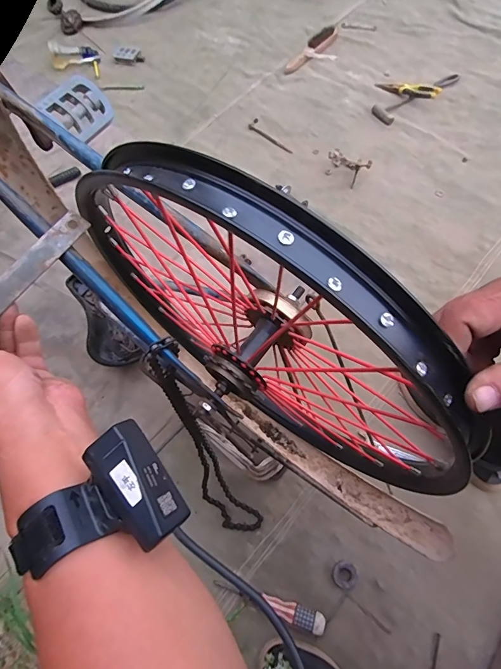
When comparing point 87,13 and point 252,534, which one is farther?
point 87,13

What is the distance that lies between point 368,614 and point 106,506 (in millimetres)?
619

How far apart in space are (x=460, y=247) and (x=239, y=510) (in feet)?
2.540

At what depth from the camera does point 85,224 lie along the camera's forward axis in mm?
346

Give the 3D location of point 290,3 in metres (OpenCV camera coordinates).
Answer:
(0.146, -1.202, 1.377)

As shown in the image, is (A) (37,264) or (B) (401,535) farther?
(B) (401,535)

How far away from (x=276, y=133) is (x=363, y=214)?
39.9 centimetres

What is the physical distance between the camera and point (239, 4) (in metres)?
1.388

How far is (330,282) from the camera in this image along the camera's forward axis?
19.6 cm

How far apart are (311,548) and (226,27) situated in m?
1.628

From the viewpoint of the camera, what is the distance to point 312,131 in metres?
1.105

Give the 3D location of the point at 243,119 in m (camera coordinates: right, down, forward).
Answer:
(-0.020, -0.655, 1.156)

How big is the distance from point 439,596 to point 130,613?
2.114 feet

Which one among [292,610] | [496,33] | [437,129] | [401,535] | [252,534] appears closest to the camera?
[401,535]

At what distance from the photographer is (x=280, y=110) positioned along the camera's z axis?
3.787 ft

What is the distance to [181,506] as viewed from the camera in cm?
22.9

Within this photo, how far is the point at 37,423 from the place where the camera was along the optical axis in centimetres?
24.7

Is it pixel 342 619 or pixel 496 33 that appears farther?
pixel 496 33

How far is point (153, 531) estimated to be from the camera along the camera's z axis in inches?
8.35

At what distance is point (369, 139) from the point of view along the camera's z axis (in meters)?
1.074

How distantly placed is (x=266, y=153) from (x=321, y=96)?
265mm

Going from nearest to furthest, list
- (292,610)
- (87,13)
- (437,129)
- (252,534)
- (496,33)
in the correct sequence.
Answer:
1. (292,610)
2. (252,534)
3. (437,129)
4. (496,33)
5. (87,13)

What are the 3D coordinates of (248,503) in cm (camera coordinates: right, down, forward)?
(-0.4, 31.2, 70.3)
